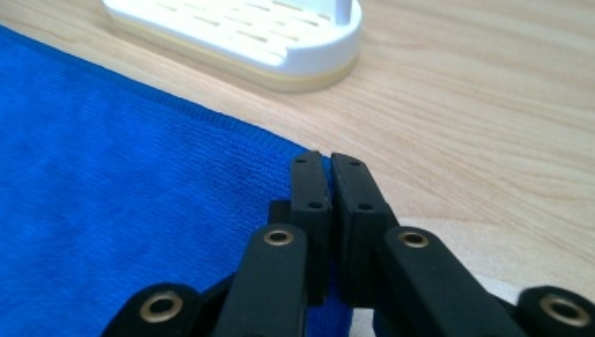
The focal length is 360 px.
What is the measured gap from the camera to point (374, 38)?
0.679 ft

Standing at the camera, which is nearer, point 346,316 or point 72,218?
point 346,316

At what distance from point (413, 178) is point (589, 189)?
2.76 inches

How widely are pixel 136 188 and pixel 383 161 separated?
0.10 metres

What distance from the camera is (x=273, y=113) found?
0.17m

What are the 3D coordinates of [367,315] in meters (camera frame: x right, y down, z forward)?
(0.023, 0.048, 0.115)

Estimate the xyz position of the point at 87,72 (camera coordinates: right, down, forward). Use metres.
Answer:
(-0.109, -0.050, 0.183)

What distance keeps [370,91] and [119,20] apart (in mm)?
154

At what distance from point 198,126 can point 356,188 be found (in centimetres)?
8.5

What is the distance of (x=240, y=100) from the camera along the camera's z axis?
0.583ft

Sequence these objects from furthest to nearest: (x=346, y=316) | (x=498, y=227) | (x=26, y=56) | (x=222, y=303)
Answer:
(x=26, y=56) → (x=498, y=227) → (x=346, y=316) → (x=222, y=303)

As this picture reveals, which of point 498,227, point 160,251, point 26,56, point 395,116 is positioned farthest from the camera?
point 26,56

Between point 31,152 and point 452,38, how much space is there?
22.2 cm

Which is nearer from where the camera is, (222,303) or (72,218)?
(222,303)

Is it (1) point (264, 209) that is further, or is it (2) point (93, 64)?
(2) point (93, 64)

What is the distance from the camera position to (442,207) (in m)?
0.14

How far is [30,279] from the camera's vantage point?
10.1cm

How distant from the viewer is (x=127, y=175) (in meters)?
0.14

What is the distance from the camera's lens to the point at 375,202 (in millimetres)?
80

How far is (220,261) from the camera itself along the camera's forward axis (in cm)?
10.4

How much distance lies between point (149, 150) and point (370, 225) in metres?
0.10

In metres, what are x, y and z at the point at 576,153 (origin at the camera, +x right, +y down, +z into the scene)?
(0.121, -0.006, 0.153)

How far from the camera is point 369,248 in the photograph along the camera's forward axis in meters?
0.08
